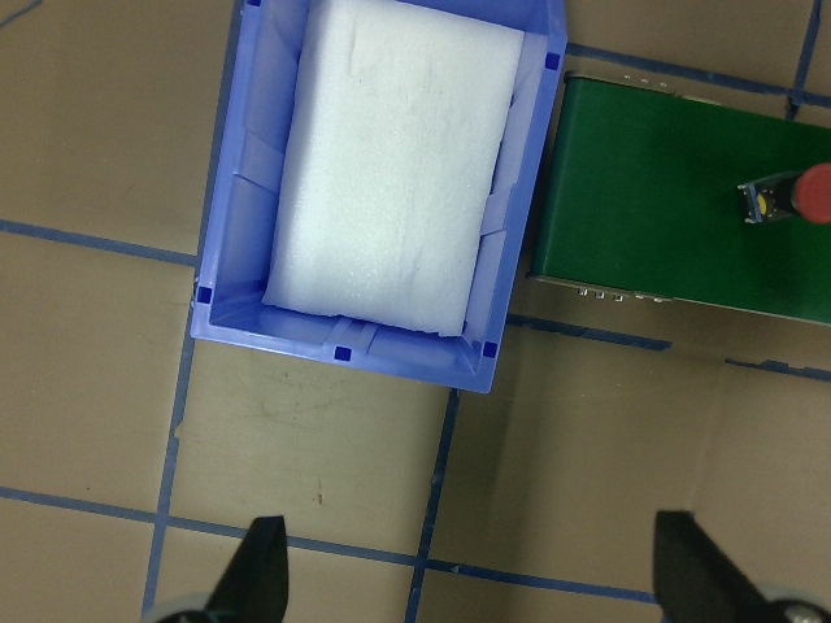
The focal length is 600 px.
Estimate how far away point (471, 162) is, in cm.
49.0
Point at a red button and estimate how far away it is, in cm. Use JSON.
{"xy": [812, 194], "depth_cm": 39.7}
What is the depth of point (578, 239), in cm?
45.9
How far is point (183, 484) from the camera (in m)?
0.544
